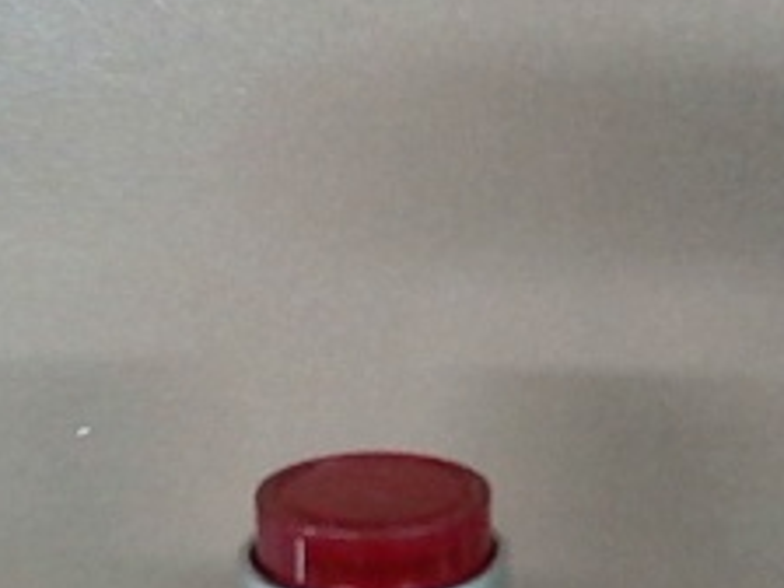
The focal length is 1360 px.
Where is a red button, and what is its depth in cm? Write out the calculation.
Pixel: (369, 523)
Endpoints: (257, 525), (491, 525)
Size in the image = 491 - 257 = 234 px
True size ≈ 2.3 cm
Depth = focal length * true size / size in the image = 1360 * 2.3 / 234 = 13.4 cm
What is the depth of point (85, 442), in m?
0.213
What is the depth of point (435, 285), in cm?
20.9
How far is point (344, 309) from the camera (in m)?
0.210
